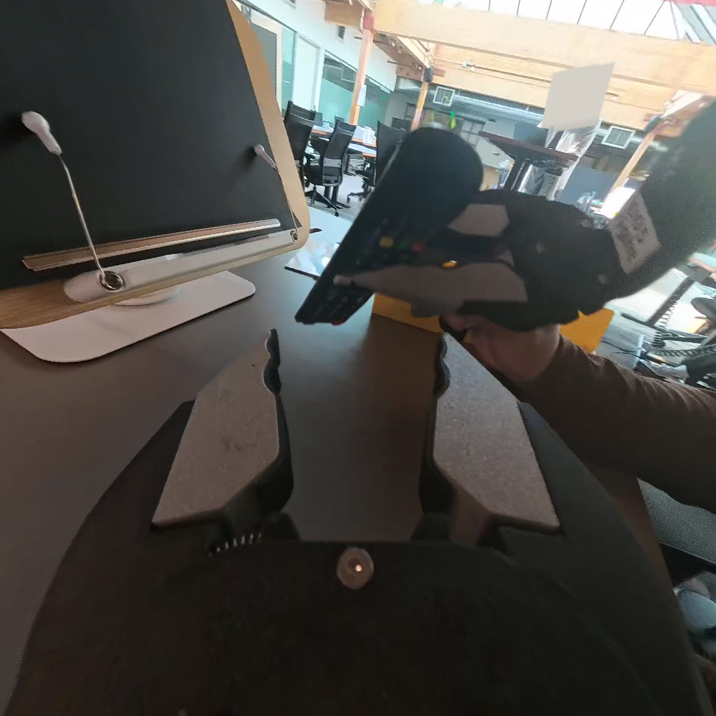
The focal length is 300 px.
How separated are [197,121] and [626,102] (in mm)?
7579

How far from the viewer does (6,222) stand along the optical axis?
15.7 cm

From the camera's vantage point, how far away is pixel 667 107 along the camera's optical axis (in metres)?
4.761

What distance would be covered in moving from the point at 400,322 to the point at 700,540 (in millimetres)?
412

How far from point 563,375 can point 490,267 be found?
0.184 m

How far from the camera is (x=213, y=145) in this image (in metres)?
0.266

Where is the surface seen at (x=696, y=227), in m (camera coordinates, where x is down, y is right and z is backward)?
(-0.060, 0.156, -0.138)

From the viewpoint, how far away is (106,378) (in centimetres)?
23.7

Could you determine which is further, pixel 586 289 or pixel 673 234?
pixel 586 289

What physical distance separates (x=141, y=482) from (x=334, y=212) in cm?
451.8

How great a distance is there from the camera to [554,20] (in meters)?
4.581

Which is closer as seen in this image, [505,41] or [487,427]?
[487,427]

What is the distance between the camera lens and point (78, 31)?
7.38 inches

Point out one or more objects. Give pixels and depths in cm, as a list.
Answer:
- dark table (116, 407): 22.0 cm
- black book stand (135, 135): 21.2 cm

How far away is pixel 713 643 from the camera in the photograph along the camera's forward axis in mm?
587

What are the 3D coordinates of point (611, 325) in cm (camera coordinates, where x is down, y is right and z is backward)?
(-32.6, 253.5, -300.1)

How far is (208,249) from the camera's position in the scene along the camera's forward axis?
249 mm

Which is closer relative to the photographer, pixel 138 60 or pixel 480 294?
pixel 480 294
